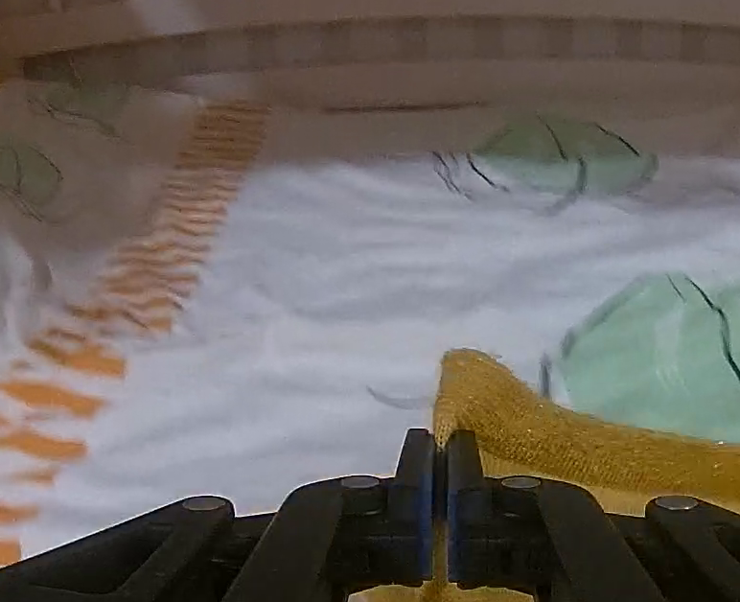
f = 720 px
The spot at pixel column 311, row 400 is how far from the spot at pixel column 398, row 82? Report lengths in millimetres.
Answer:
About 760 millimetres.
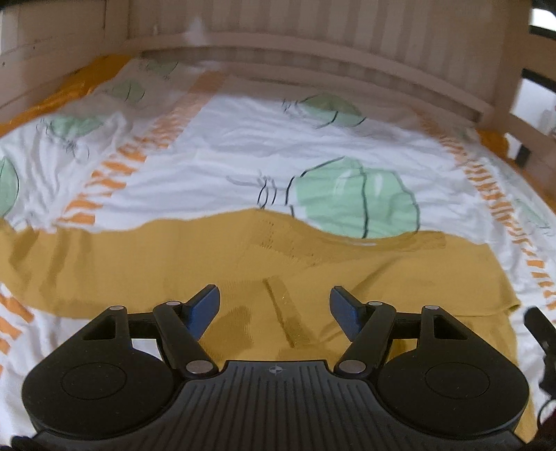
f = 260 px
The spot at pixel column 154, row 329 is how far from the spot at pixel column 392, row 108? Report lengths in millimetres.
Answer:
About 1028 millimetres.
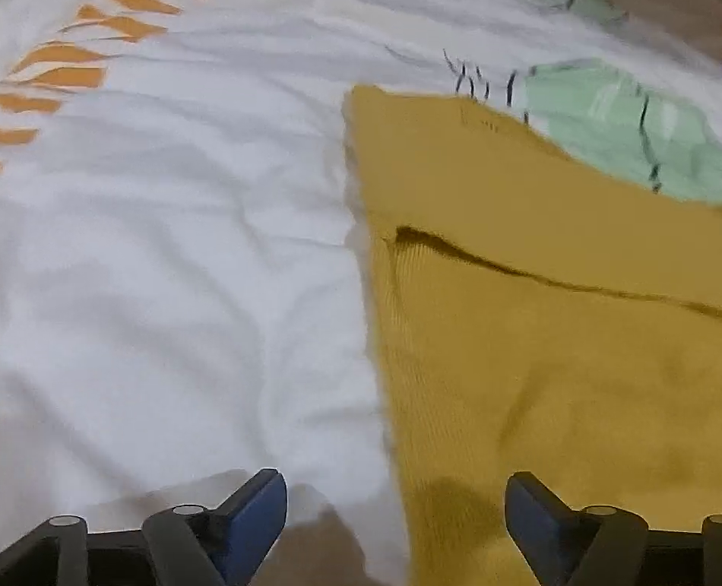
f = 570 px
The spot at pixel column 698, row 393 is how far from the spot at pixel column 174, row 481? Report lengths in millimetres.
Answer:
About 211 millimetres.
